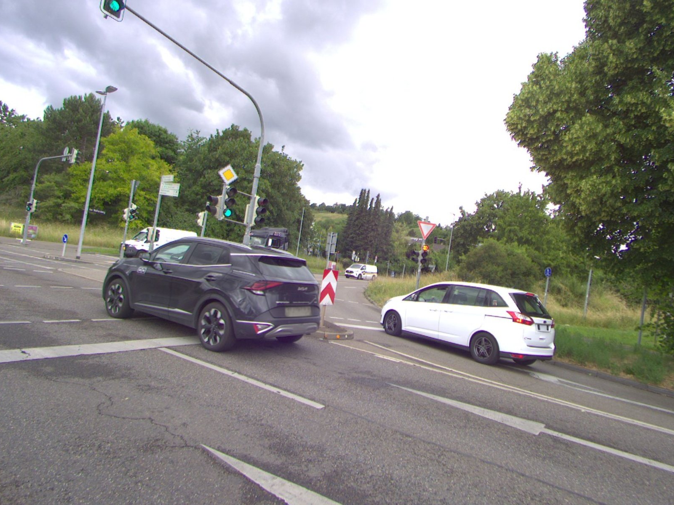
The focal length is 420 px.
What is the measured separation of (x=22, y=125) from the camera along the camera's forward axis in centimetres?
5509

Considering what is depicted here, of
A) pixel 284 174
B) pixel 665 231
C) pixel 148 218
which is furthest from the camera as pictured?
pixel 284 174

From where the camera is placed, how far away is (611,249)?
11.5m

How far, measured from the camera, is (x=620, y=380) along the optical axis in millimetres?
9025

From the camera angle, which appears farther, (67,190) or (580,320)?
(67,190)

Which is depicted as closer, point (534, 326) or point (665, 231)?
point (534, 326)

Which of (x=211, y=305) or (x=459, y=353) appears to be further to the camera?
(x=459, y=353)

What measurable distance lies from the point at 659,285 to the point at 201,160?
2237 inches

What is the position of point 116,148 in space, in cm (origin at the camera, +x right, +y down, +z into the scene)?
(-2470, -1117, 4808)

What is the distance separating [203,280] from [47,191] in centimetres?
4824

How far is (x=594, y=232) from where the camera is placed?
11389 mm

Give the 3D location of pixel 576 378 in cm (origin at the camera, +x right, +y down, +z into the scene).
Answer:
(515, 262, 867)

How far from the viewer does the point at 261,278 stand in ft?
19.4

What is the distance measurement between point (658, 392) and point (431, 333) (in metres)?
4.83

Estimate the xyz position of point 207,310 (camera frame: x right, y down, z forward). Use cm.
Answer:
(-193, 84, 628)

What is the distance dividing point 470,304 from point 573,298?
22.0 meters

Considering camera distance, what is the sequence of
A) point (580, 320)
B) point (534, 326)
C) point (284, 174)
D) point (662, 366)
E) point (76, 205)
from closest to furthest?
1. point (534, 326)
2. point (662, 366)
3. point (580, 320)
4. point (76, 205)
5. point (284, 174)

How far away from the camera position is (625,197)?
32.1ft

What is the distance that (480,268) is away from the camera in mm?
26387

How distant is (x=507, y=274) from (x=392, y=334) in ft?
57.4

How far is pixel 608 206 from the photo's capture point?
9256 millimetres

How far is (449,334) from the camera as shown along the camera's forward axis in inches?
365

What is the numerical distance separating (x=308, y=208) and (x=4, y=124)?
4052 cm
